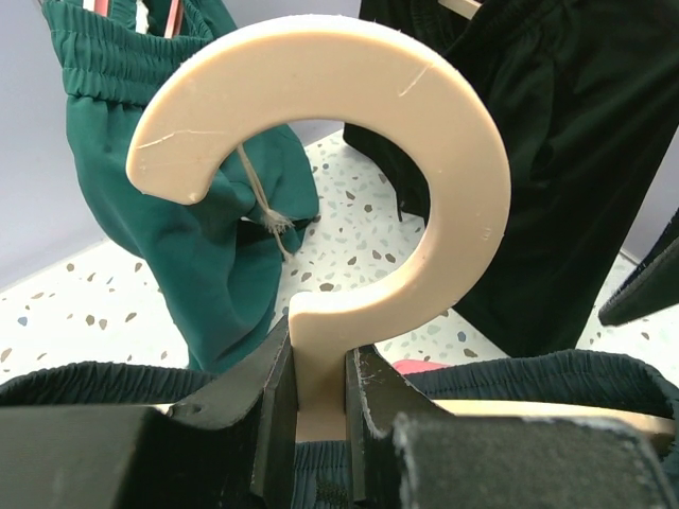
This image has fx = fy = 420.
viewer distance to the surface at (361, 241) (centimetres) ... 68.4
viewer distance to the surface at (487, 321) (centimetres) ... 56.7
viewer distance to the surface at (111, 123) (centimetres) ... 24.7
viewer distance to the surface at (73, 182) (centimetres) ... 62.8
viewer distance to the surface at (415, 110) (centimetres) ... 7.2
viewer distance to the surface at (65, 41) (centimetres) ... 22.3
